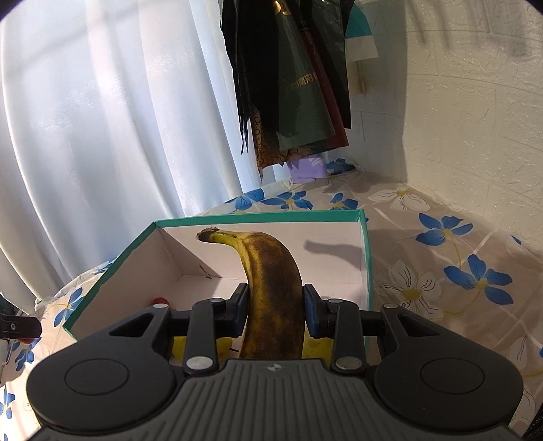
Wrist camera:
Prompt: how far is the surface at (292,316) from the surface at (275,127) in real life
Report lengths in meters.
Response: ~0.316m.

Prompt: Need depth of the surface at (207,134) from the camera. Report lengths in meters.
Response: ~0.511m.

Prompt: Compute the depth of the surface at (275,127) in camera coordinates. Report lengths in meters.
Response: ~0.359m.

